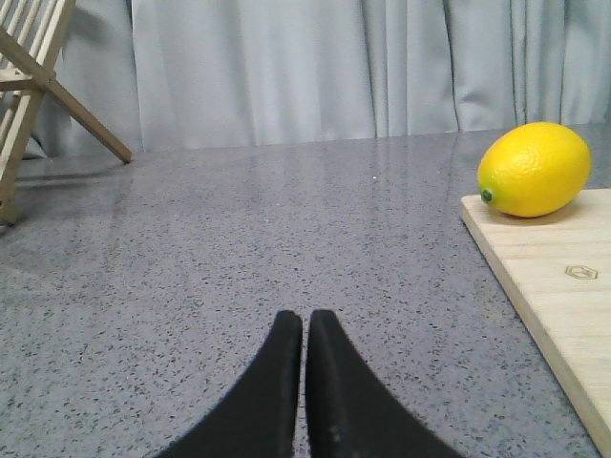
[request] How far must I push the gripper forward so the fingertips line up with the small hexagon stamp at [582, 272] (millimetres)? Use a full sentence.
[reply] In the gripper's forward direction, the gap from the tips to the small hexagon stamp at [582, 272] measures 148 millimetres.
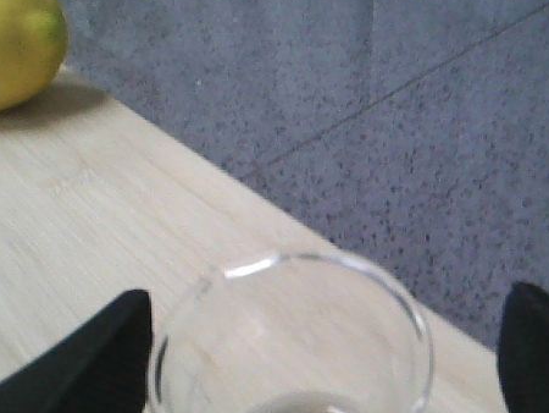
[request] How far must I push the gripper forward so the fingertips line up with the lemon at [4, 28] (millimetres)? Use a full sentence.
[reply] In the gripper's forward direction, the gap from the tips to the lemon at [4, 28] measures 158 millimetres.
